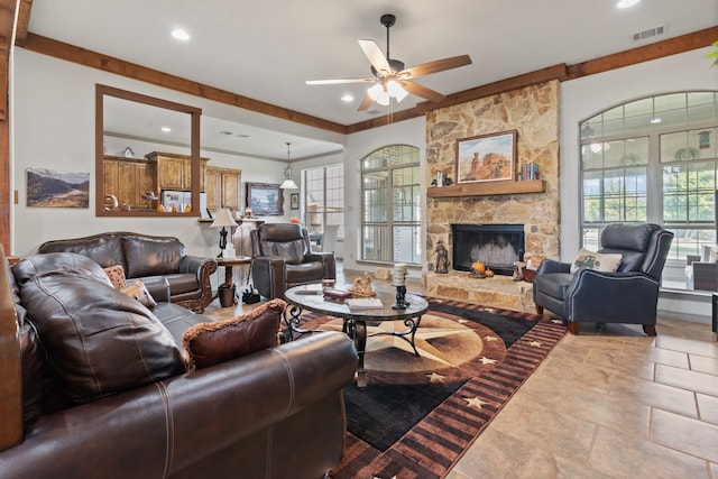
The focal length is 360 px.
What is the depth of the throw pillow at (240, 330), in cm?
114.8
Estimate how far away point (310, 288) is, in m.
3.014
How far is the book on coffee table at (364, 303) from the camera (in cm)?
246.1
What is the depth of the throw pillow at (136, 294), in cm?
245.1
